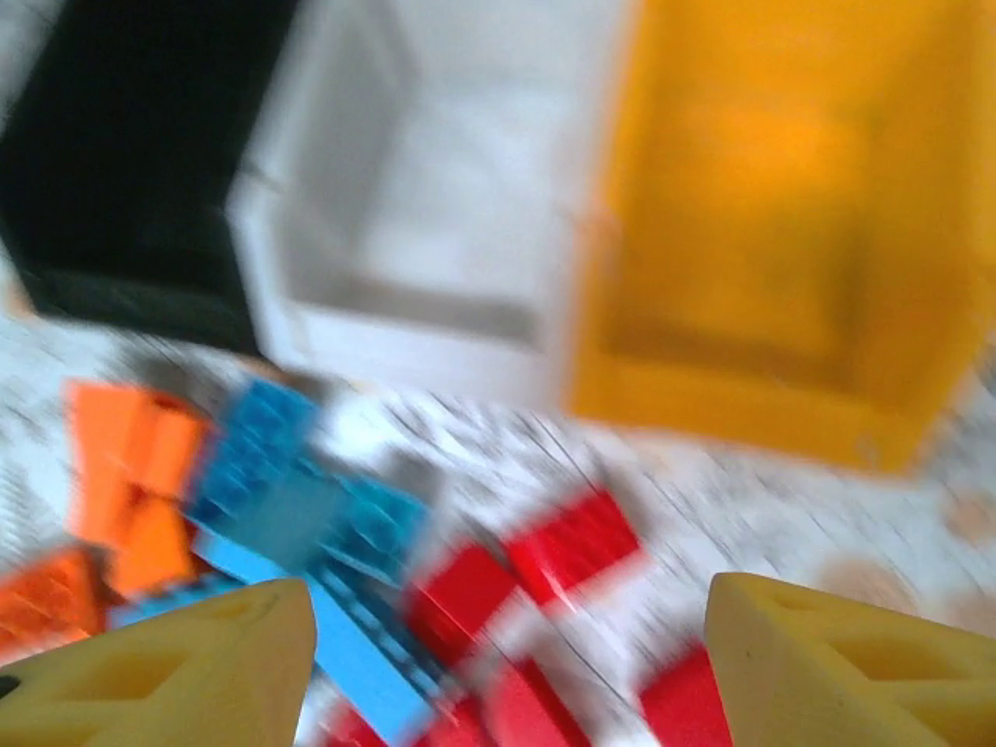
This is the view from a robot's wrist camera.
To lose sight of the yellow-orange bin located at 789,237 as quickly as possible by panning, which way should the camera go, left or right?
left
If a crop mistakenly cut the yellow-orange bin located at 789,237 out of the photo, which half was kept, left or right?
left
